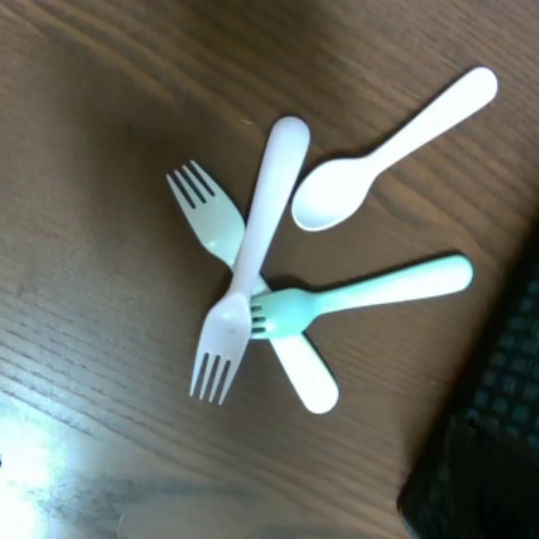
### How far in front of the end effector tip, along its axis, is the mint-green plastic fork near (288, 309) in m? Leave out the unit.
0.158

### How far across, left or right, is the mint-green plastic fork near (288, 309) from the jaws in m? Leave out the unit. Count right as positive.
0.040

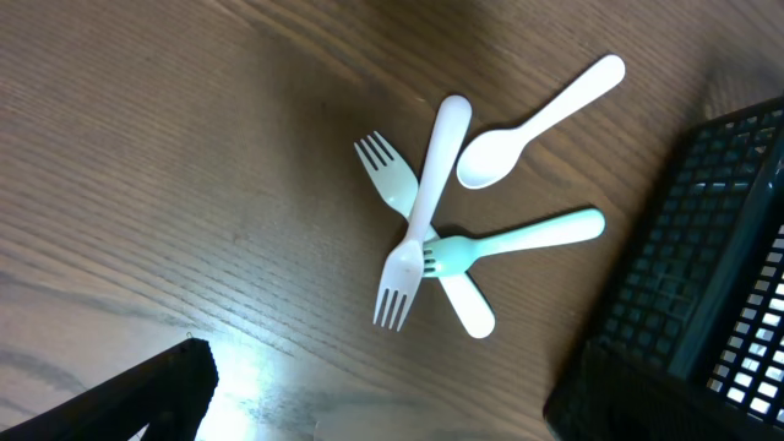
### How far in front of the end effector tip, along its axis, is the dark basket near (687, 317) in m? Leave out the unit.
0.108

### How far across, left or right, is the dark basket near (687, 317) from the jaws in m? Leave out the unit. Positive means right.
0.169

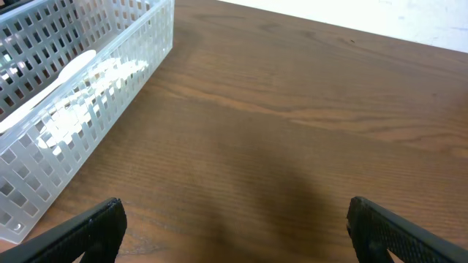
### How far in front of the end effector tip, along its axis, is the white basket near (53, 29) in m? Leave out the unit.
0.249

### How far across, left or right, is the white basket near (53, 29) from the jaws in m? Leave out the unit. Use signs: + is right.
-0.227

